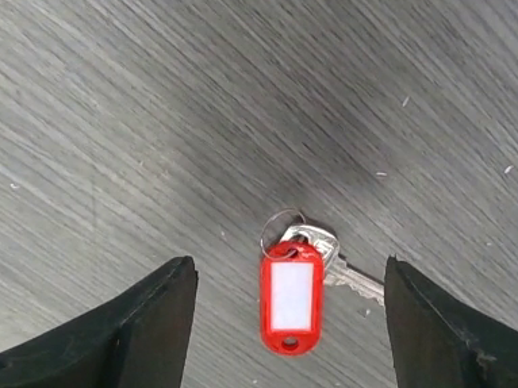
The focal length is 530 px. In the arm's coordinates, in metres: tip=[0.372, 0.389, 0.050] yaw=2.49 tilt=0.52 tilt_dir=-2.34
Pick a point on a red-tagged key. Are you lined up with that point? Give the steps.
Red-tagged key: pixel (292, 267)
Spot straight below the gripper: (282, 221)
Offset right in the picture ≈ 0.003 m
Offset up in the picture ≈ -0.015 m
Picture right, in the arm's axes = (cos(yaw), sin(yaw)) = (cos(2.49), sin(2.49)) = (-0.795, 0.606)
Picture up, in the arm's axes = (-sin(yaw), cos(yaw)) = (-0.606, -0.795)
Move = offset right × picture right + offset up × picture up = 0.003 × (-0.795, 0.606) + (-0.015) × (-0.606, -0.795) = (0.007, 0.014) m
Goal = tip + move = (0.372, 0.389) + (0.007, 0.014) = (0.379, 0.403) m
Length of the move = √(0.007² + 0.014²) = 0.016 m
Lined up (within 0.02 m)? 0.016 < 0.02, so yes
